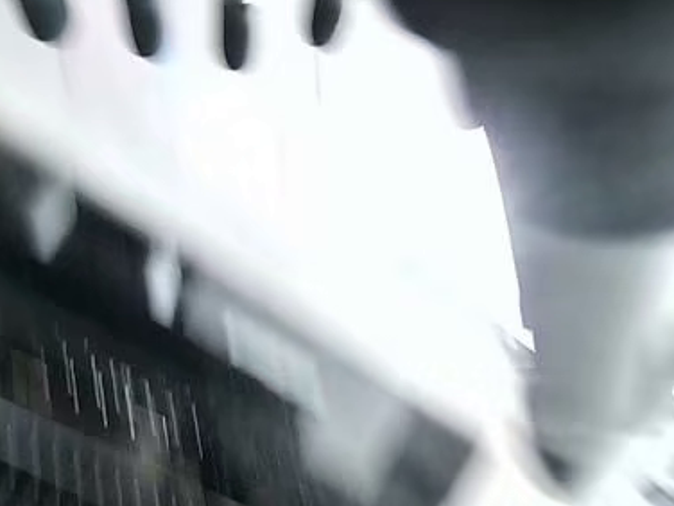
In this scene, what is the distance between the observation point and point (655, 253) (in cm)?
14.9

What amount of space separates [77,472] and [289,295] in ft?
0.720

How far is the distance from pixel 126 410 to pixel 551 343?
359 mm

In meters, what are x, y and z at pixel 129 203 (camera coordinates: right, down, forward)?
(-0.159, -0.038, 0.423)

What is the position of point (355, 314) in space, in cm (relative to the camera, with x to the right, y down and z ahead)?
(1.6, 5.4, 49.3)

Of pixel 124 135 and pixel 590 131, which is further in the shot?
pixel 124 135

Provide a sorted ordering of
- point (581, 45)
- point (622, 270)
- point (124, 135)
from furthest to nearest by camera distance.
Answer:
point (124, 135)
point (622, 270)
point (581, 45)

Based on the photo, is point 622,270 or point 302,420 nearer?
point 622,270

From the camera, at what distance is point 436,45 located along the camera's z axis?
0.120 metres

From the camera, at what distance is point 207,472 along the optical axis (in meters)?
0.475

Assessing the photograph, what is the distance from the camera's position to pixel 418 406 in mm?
521

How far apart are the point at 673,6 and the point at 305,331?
0.413m

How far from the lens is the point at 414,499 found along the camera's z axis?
0.534 m

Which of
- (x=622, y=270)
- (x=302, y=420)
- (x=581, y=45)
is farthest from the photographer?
(x=302, y=420)

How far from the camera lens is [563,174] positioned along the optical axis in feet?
0.444

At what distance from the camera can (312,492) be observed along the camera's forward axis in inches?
19.96

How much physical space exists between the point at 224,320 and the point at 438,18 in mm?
382

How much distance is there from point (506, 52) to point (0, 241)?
1.321 feet

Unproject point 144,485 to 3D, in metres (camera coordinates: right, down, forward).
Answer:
(-0.160, 0.192, 0.458)

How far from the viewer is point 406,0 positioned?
0.369ft

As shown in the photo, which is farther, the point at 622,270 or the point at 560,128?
the point at 622,270

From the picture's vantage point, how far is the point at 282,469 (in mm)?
497

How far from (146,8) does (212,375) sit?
13.46 inches
